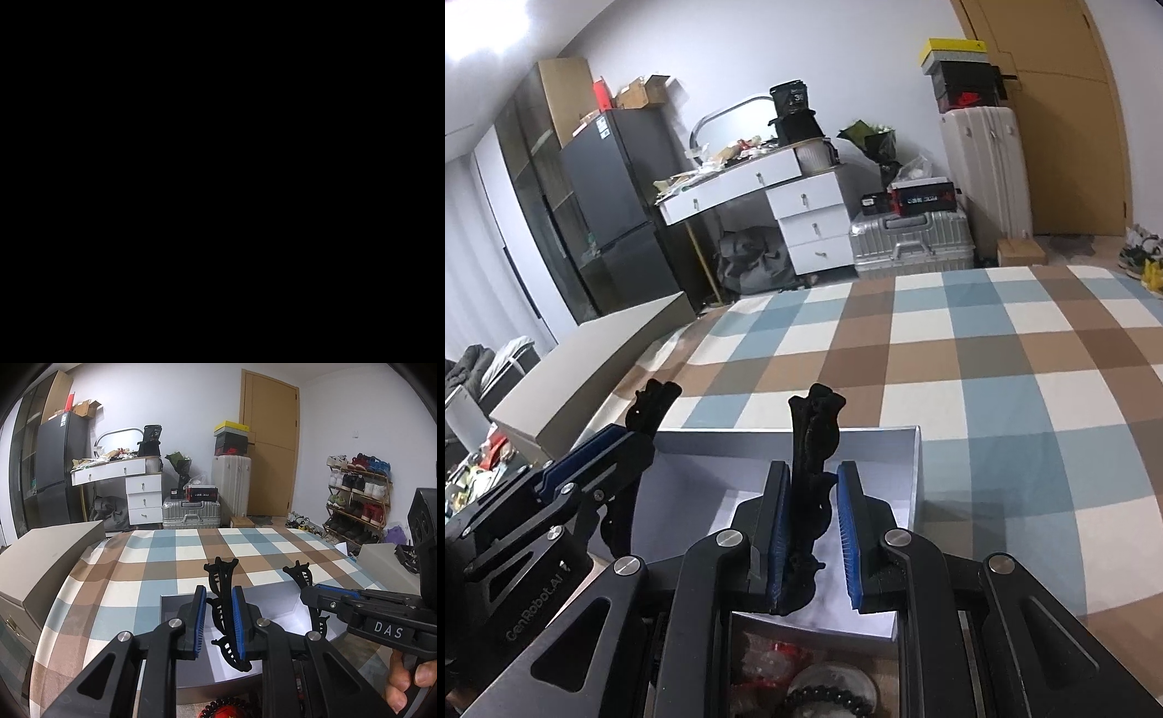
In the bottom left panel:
distance from camera to the open grey box at (276,603)? I need it in meters. Number only.
Answer:
0.20
Pixel (272,434) is less than 1 metre from camera, true?
Answer:
No
Could you estimate how much farther pixel (262,524) is from the camera than pixel (88,519)? I need it in meters. Number only.
Answer:
0.55
Need to know the nearer one: pixel (211,426) or pixel (187,634).
Answer:
pixel (187,634)
Compare the depth of pixel (180,466) and pixel (278,616); which is closer to the camera?
Answer:
pixel (278,616)
